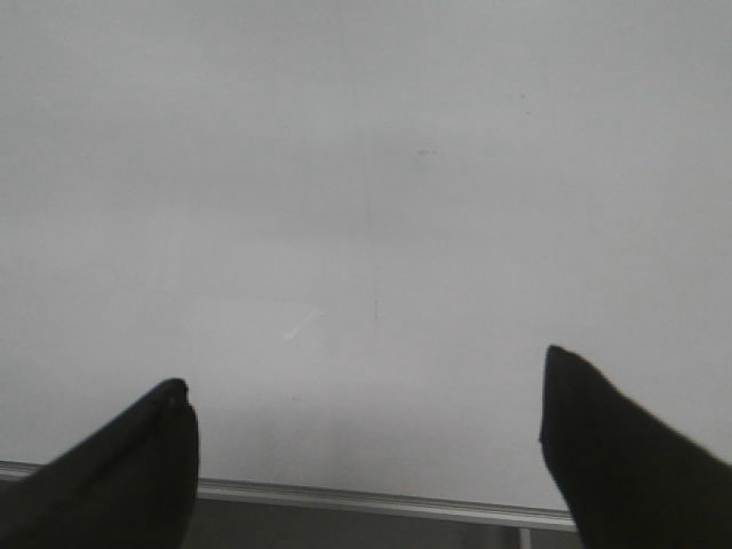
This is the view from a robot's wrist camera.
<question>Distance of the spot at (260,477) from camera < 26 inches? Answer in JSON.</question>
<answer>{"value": true}</answer>
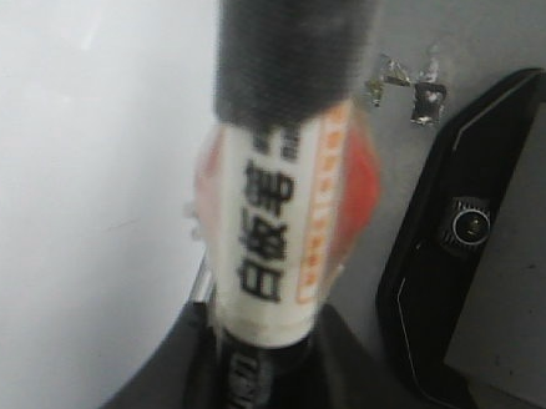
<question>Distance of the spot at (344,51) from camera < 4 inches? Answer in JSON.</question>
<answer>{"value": true}</answer>
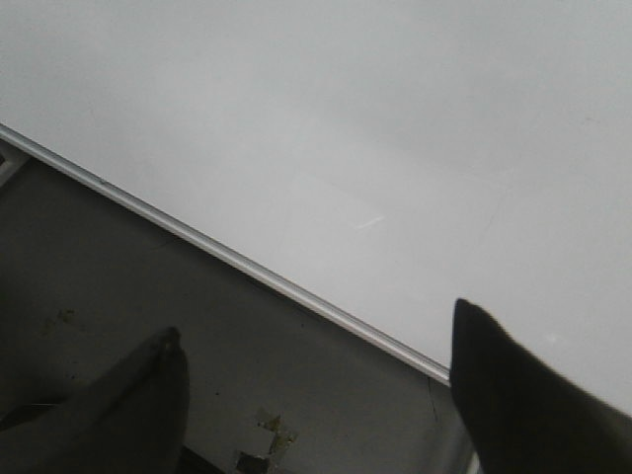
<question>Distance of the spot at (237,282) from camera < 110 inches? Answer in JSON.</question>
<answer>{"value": true}</answer>
